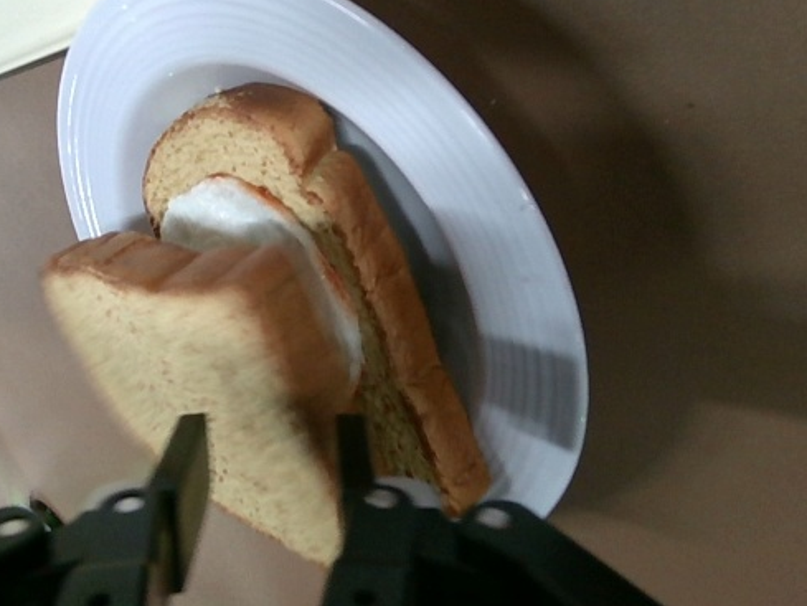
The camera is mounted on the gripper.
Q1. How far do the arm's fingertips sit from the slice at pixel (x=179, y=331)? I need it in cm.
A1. 3.9

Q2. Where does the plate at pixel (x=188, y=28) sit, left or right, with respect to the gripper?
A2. left

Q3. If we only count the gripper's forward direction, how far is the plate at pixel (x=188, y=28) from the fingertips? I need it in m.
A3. 0.038

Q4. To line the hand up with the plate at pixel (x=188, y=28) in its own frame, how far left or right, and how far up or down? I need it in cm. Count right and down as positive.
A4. -2.5, -11.1

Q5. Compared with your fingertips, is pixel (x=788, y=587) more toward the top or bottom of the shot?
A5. bottom

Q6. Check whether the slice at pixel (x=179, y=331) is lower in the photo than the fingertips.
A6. no

